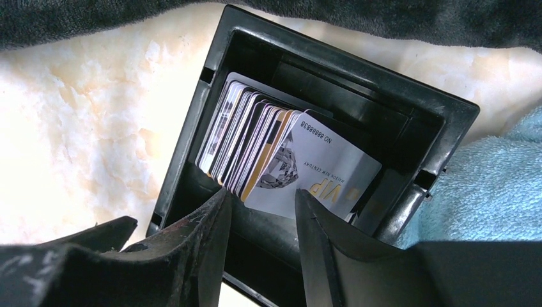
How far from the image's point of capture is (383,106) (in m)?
0.184

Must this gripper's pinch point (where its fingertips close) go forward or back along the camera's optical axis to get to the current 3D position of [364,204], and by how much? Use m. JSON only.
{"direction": "forward", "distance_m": 0.020}

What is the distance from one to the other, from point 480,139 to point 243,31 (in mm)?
145

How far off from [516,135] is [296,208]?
0.429 feet

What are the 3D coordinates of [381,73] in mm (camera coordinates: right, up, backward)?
(46, 34, -115)

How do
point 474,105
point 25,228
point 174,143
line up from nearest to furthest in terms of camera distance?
point 474,105 < point 174,143 < point 25,228

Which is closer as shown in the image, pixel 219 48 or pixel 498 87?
pixel 219 48

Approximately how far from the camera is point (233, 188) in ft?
0.497

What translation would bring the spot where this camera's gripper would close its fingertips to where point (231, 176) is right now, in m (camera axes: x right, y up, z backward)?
(-0.018, 0.009, -0.002)

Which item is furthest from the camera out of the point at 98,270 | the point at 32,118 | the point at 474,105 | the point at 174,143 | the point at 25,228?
the point at 25,228

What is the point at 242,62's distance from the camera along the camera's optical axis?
0.151 m

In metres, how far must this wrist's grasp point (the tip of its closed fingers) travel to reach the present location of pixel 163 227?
0.065

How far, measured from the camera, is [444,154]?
11.1cm

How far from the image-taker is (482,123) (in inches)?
6.75

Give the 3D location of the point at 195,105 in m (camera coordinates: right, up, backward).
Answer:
(-0.040, 0.026, -0.145)

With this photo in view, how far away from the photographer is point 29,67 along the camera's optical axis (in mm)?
285

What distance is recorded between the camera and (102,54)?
0.832ft

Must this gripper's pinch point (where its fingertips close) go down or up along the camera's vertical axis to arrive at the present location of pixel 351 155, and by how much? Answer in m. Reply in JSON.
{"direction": "up", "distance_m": 0.020}

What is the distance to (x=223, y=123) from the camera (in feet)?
0.488

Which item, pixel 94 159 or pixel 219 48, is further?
pixel 94 159

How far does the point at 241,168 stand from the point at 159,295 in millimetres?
97

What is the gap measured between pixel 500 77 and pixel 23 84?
1.385 ft

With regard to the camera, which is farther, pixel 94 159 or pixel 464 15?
pixel 94 159

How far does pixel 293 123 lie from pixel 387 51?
98mm

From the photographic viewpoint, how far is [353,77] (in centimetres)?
11.9

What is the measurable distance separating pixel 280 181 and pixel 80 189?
10.09 inches

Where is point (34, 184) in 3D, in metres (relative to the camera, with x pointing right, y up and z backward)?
(-0.268, -0.033, -0.310)
